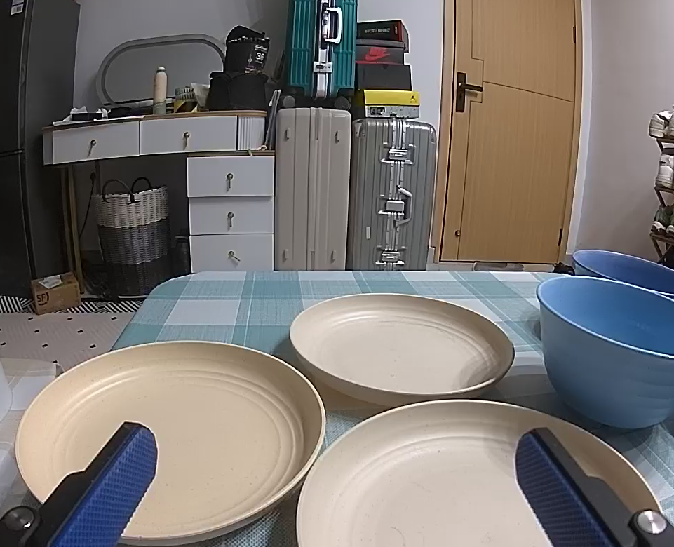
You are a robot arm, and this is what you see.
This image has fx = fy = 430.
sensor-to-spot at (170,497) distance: 23.9 cm.
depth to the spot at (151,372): 36.6 cm.
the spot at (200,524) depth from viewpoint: 21.5 cm.
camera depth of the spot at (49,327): 170.2 cm.
